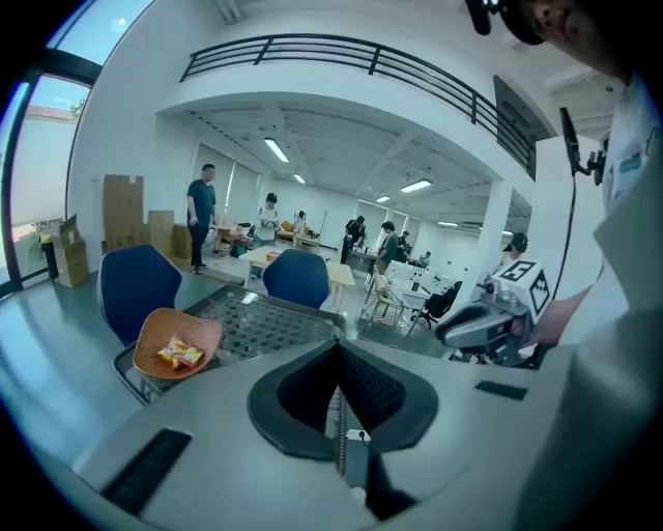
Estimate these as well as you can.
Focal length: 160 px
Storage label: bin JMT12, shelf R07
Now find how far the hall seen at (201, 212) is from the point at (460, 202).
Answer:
approx. 5.95 m
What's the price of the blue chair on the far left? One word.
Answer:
Unknown
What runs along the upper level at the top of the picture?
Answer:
It's a dark, curved railing with horizontal bars.
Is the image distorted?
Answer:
Yes, it has a strong wide-angle fisheye distortion with dark corners.
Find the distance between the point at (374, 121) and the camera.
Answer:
approx. 1.71 m
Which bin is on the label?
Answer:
The bin on the label is JMT12.
